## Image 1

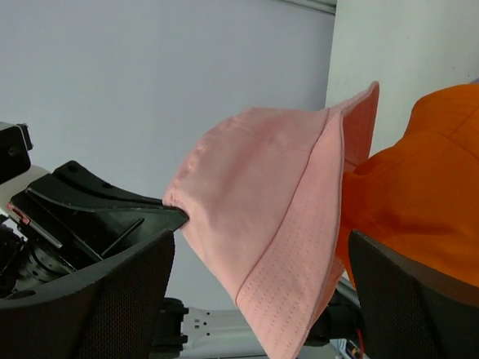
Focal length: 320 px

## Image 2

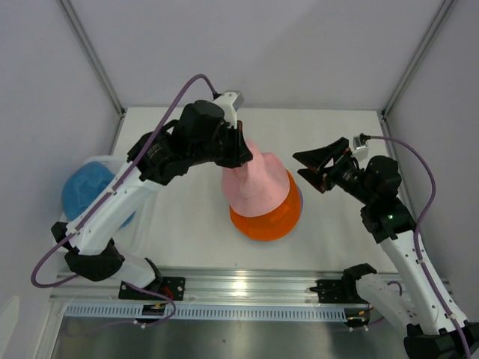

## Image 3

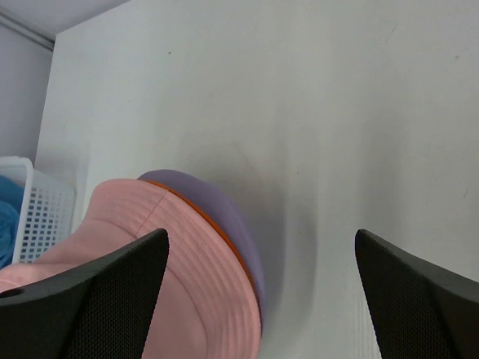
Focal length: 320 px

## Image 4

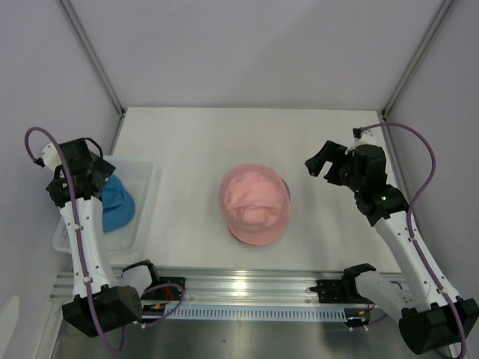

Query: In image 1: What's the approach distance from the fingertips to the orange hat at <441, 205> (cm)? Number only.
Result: 4.0
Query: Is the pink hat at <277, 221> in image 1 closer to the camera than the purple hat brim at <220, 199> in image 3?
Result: Yes.
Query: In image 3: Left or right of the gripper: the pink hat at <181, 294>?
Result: left
